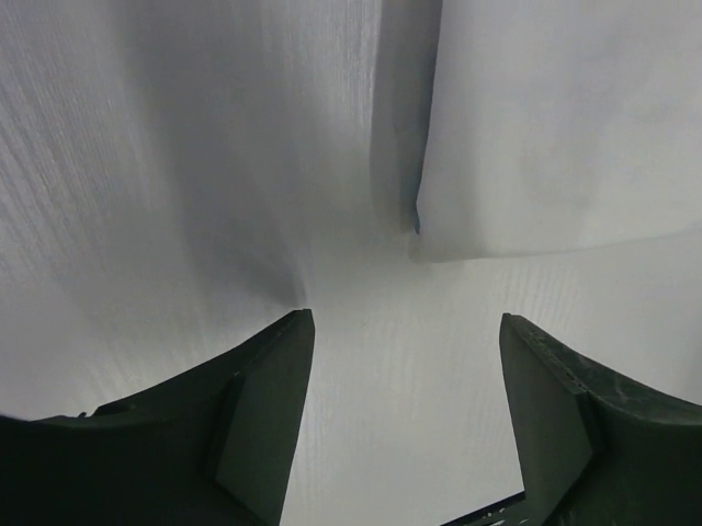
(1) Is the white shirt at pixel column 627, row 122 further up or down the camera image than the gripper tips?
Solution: Up.
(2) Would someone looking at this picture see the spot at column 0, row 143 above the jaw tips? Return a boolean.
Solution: True.
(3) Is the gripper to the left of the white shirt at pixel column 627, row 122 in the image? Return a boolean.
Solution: True
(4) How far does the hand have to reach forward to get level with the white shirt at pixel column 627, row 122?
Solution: 0.048 m.
